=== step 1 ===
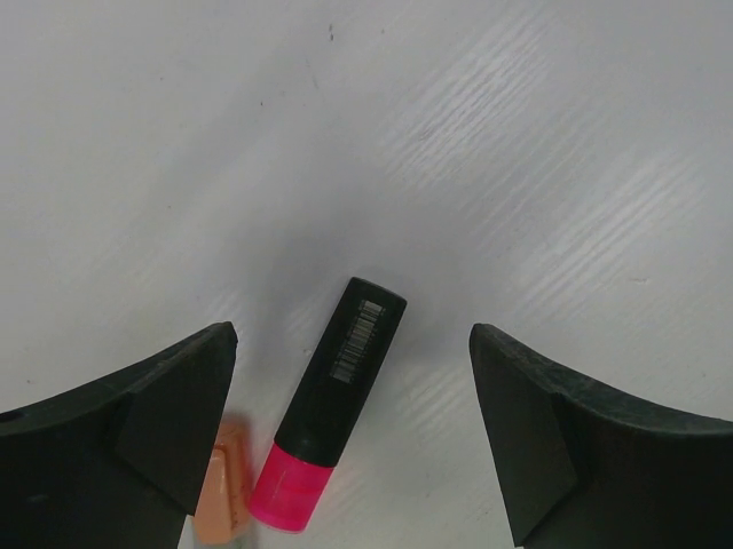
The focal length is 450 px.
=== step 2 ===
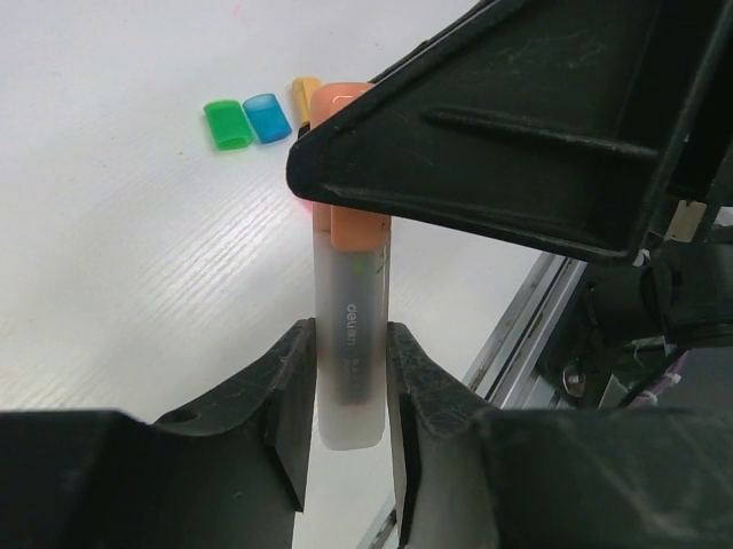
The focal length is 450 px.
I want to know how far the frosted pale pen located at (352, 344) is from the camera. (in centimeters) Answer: 14.2 cm
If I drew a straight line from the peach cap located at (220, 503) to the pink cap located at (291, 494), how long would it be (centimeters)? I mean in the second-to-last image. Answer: 2.8 cm
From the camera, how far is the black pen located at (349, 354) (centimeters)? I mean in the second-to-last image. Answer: 16.7 cm
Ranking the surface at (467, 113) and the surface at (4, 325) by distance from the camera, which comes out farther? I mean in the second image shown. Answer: the surface at (4, 325)
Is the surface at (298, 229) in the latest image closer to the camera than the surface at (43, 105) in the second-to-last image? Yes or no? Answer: no
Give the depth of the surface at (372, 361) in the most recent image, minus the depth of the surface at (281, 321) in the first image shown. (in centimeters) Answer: -3.1 cm
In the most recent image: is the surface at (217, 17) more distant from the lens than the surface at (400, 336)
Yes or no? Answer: yes
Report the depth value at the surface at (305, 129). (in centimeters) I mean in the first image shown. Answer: 16.5 cm
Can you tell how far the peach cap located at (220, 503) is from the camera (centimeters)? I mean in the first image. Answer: 17.3 cm
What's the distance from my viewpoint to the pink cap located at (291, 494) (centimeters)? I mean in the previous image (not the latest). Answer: 17.3 cm
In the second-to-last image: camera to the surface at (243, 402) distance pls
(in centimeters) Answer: 18.1 cm
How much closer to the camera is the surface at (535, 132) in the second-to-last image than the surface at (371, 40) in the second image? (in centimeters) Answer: 22.9 cm
